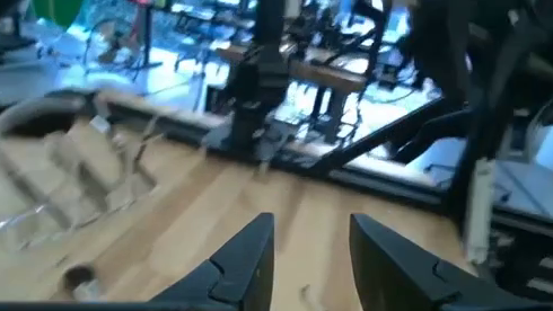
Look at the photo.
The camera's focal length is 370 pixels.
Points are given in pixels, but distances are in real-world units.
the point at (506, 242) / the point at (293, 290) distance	40 cm.
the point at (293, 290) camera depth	37 cm.
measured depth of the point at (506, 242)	57 cm.
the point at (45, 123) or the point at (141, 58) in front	The point at (45, 123).
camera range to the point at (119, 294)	32 cm.
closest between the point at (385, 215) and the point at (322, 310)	The point at (322, 310).
